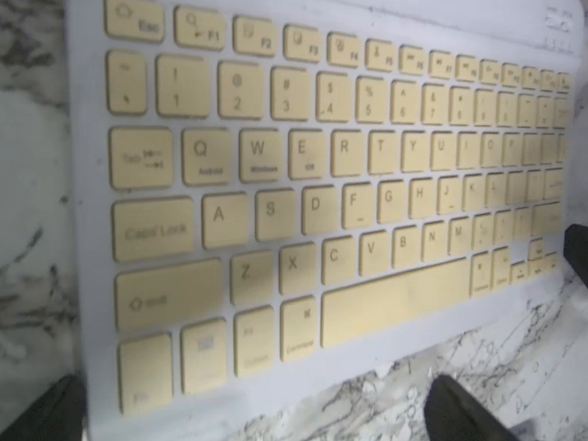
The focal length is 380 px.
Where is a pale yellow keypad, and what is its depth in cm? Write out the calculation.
Position in the image: (134, 16)
Edge pixels: (105, 14), (164, 22)
Apparent size = sqrt((164 - 105)^2 + (22 - 14)^2) = 60 px
True size: about 1.4 cm
Distance from the camera = focal length * true size / apparent size = 380 * 1.4 / 60 = 8.9 cm
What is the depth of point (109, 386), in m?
0.10
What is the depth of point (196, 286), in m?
0.10
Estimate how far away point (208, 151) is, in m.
0.10
